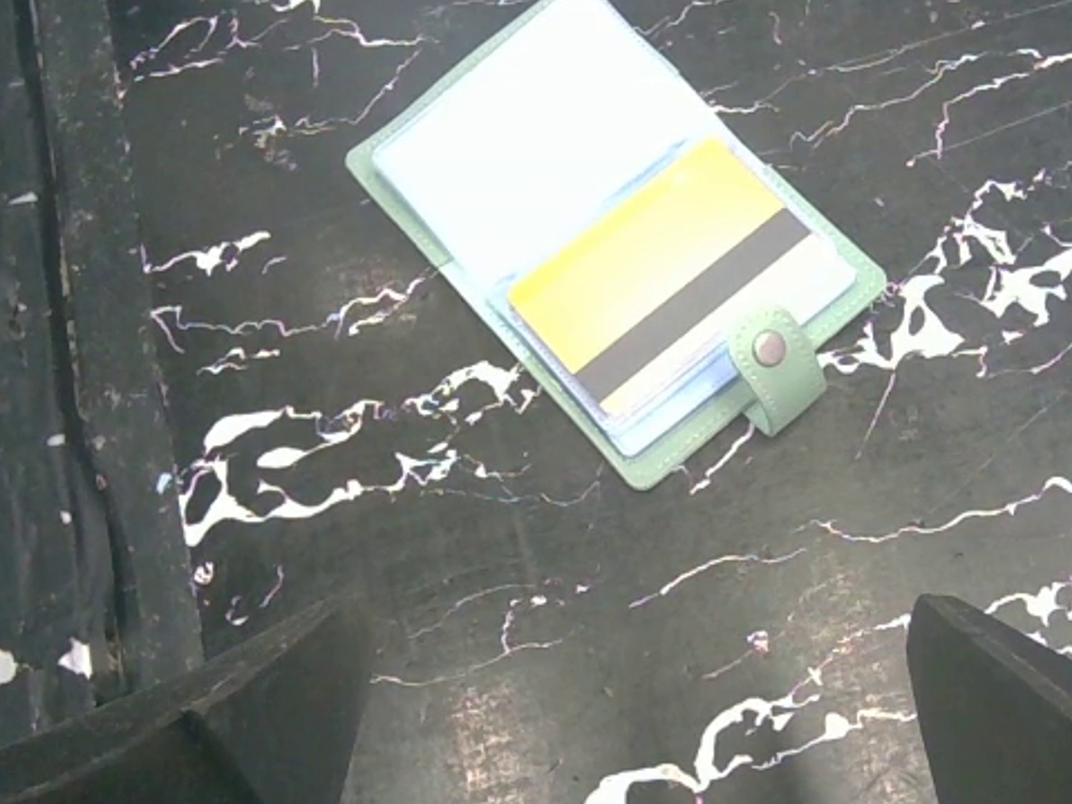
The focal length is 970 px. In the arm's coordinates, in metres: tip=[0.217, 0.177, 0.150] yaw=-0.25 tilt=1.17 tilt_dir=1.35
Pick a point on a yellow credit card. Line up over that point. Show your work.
Yellow credit card: at (699, 251)
Spot straight below the gripper: (669, 694)
Gap right in the picture ~ 0.011 m
Gap up in the picture ~ 0.134 m
Picture right, in the arm's axes = (cos(yaw), sin(yaw)) = (cos(-0.25), sin(-0.25)) = (0.969, -0.247)
Picture up, in the arm's axes = (-sin(yaw), cos(yaw)) = (0.247, 0.969)
Move = gap right * picture right + gap up * picture up = 0.011 * (0.969, -0.247) + 0.134 * (0.247, 0.969) = (0.044, 0.127) m
New position = tip + move = (0.217, 0.177) + (0.044, 0.127) = (0.261, 0.304) m
Distance to move = sqrt(0.044**2 + 0.127**2) = 0.134 m
Lined up already (within 0.02 m)? 0.134 >= 0.02, so no
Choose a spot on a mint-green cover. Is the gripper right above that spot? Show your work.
Mint-green cover: at (645, 469)
Spot straight below the gripper: (669, 694)
Gap right in the picture ~ -0.006 m
Gap up in the picture ~ 0.065 m
Picture right, in the arm's axes = (cos(yaw), sin(yaw)) = (cos(-0.25), sin(-0.25)) = (0.969, -0.247)
Picture up, in the arm's axes = (-sin(yaw), cos(yaw)) = (0.247, 0.969)
Move = gap right * picture right + gap up * picture up = -0.006 * (0.969, -0.247) + 0.065 * (0.247, 0.969) = (0.010, 0.064) m
New position = tip + move = (0.217, 0.177) + (0.010, 0.064) = (0.227, 0.241) m
Distance to move = sqrt(0.010**2 + 0.064**2) = 0.065 m
Lined up (within 0.02 m)? 0.065 >= 0.02, so no
